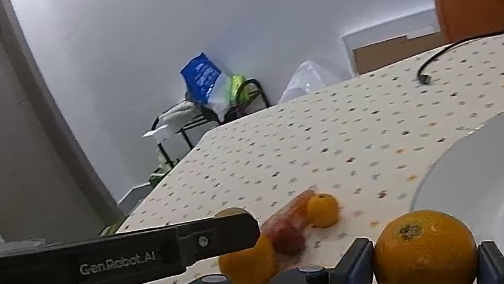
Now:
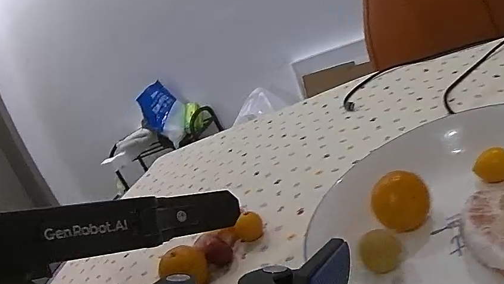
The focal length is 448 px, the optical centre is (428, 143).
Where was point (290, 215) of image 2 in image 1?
[370, 199]
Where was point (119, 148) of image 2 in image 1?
[162, 121]
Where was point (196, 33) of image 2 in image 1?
[243, 5]
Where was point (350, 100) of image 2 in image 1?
[424, 73]
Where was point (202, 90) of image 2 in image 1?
[249, 62]
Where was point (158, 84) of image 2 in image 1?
[203, 56]
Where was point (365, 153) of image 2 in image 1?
[451, 130]
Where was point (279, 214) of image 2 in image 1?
[356, 197]
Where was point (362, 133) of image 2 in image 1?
[444, 109]
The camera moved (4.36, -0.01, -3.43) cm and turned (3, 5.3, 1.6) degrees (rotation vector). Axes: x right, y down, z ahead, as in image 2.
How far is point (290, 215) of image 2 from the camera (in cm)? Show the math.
Same point in image 1: (370, 199)
Lens distortion: too large to triangulate
Depth by eye ≈ 36.3 cm
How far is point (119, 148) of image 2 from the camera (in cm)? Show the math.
Same point in image 1: (162, 121)
Lens distortion: too large to triangulate
Depth by eye ≈ 179.6 cm
